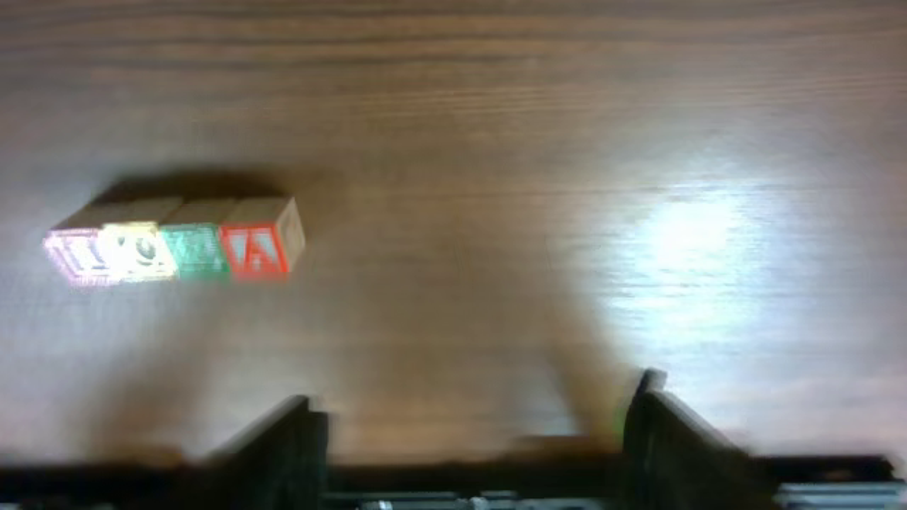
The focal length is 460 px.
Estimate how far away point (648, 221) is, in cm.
24.6
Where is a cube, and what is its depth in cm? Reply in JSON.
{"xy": [262, 240], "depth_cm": 22.0}
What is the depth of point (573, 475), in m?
0.376
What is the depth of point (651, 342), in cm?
29.6
